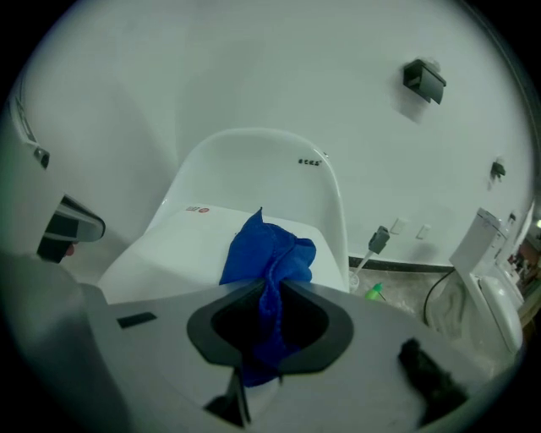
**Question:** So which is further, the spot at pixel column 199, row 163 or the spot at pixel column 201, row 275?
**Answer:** the spot at pixel column 199, row 163

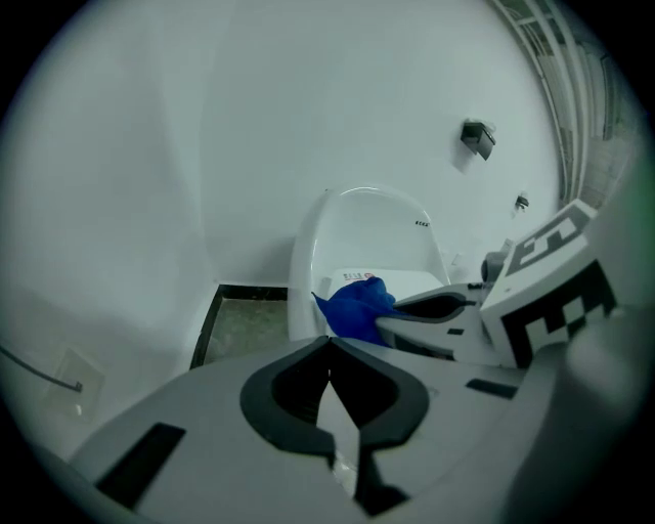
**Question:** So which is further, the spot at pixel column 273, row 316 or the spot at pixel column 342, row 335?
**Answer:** the spot at pixel column 273, row 316

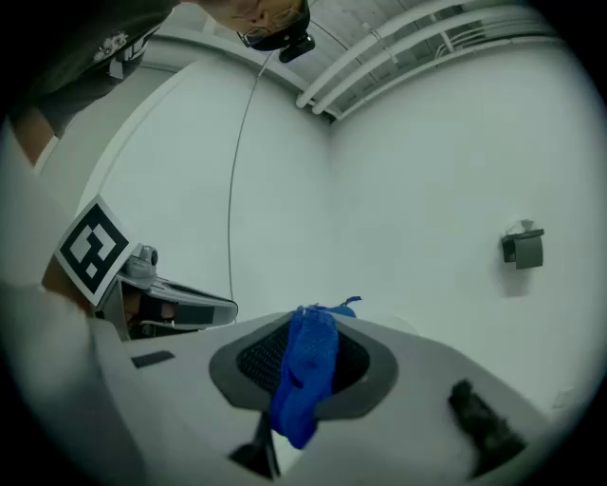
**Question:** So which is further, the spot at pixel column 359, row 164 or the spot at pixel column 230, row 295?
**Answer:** the spot at pixel column 359, row 164

